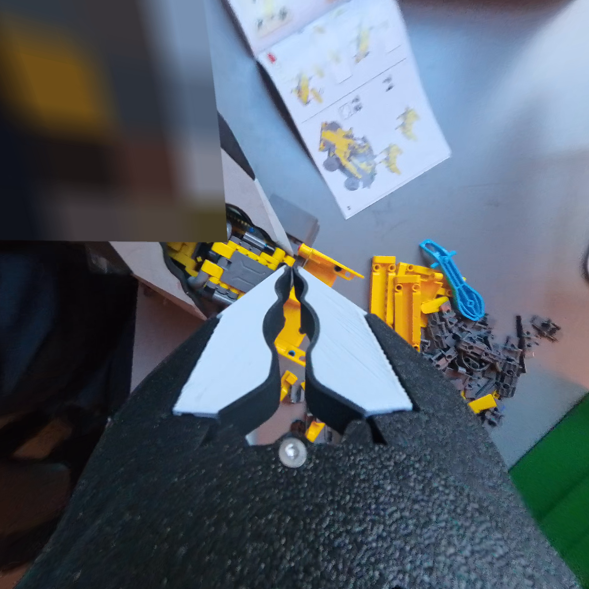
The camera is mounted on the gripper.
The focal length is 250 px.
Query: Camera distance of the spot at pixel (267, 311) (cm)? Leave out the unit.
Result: 9.9
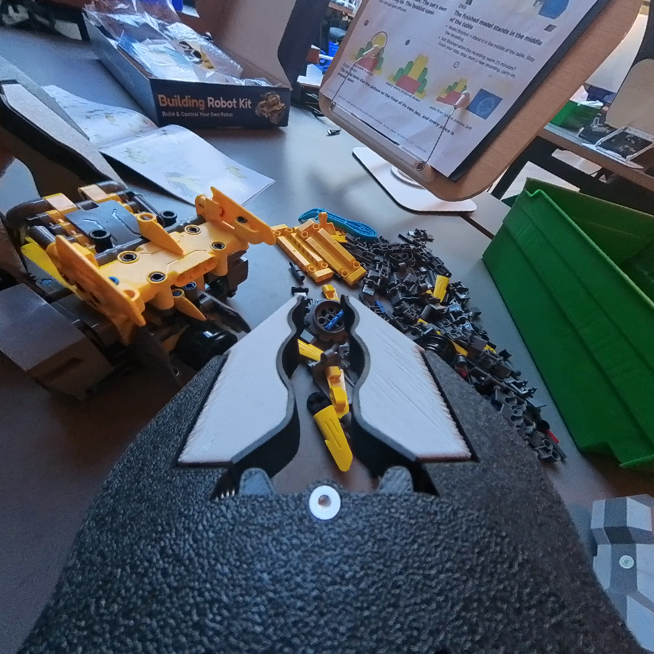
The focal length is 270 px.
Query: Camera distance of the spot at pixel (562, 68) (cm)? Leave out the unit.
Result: 28.1
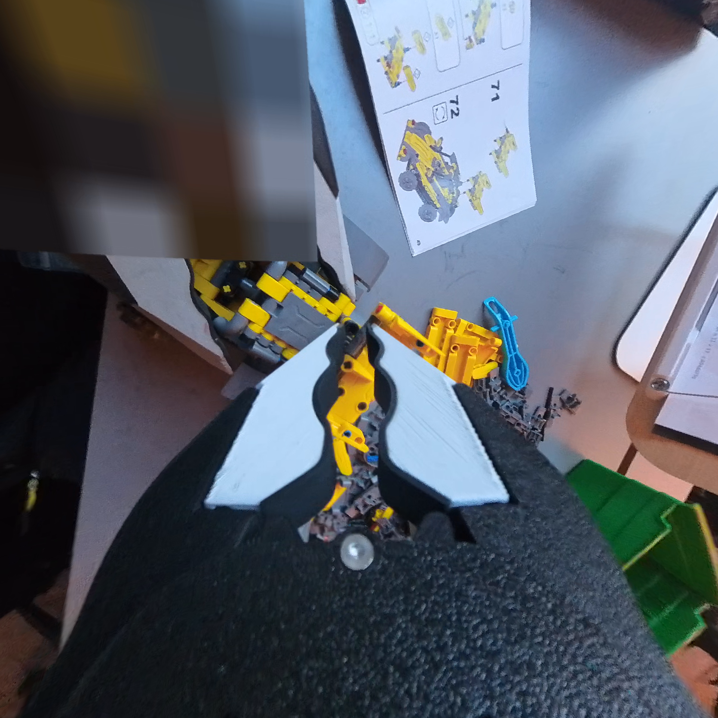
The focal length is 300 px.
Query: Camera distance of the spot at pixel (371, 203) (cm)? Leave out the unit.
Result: 23.6
